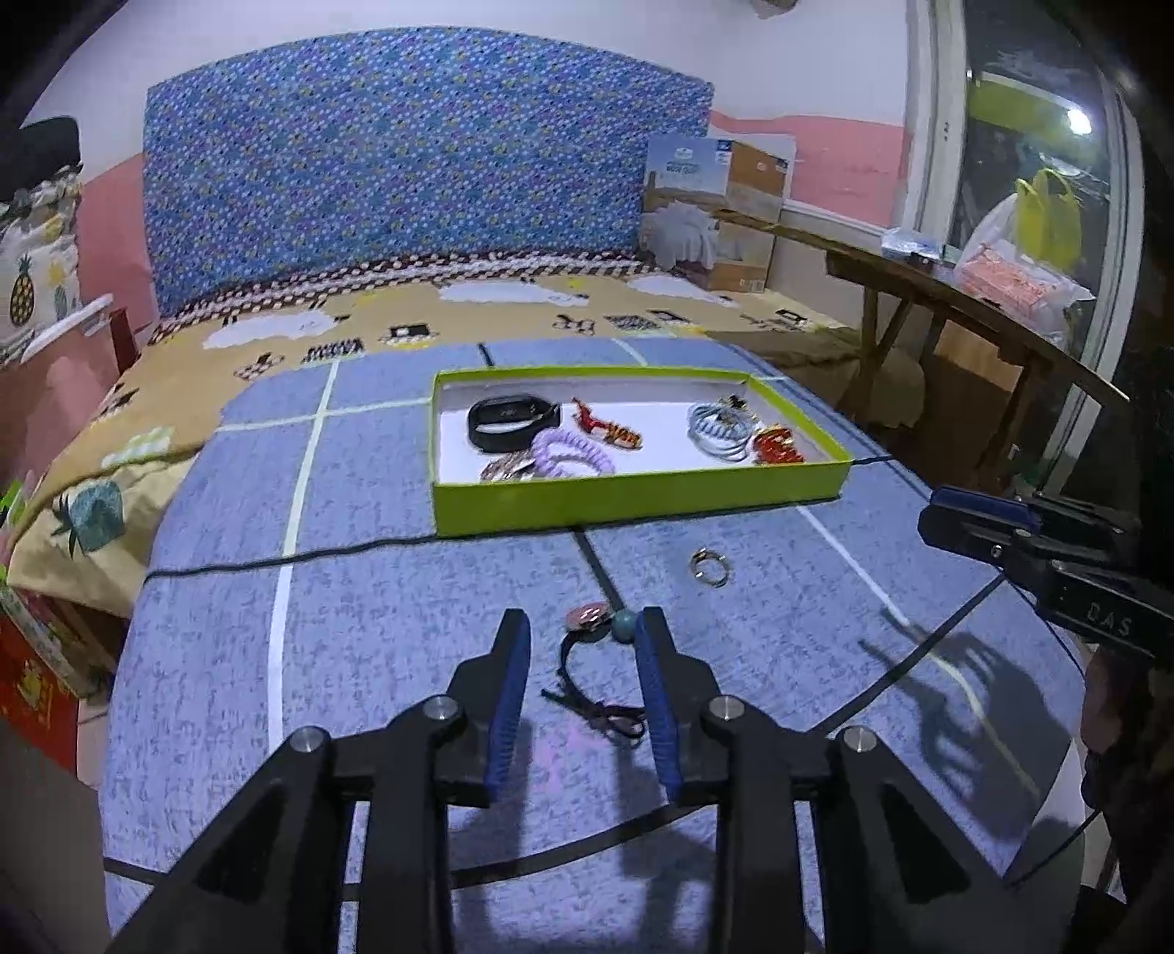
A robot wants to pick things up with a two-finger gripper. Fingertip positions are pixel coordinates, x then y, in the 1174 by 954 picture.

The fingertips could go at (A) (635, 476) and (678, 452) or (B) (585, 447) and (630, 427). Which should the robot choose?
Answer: B

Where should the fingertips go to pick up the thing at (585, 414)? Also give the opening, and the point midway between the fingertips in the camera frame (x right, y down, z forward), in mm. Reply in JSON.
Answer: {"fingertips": [[559, 413], [652, 454]], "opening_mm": 82, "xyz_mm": [17, -53, 327]}

